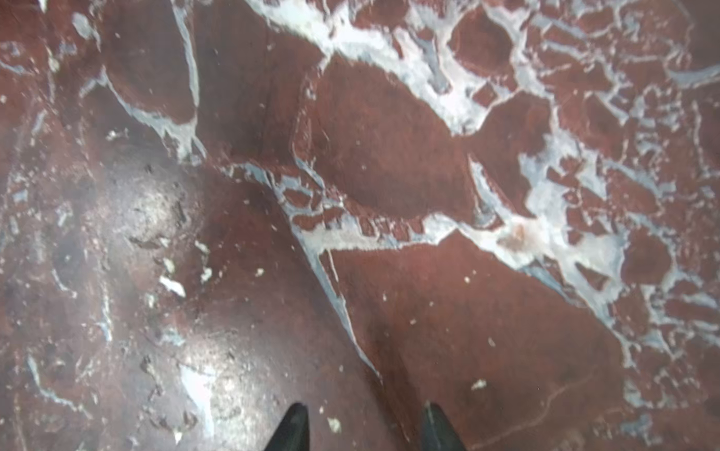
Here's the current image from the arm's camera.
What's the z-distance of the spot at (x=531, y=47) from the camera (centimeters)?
12.5 cm
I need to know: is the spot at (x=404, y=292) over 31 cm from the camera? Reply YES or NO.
NO
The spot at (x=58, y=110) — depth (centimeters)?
15.3 cm
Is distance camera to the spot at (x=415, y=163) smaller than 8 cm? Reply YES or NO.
NO
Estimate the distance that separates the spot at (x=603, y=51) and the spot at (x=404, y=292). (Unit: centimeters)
10.5 cm
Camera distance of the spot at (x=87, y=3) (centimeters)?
15.6 cm
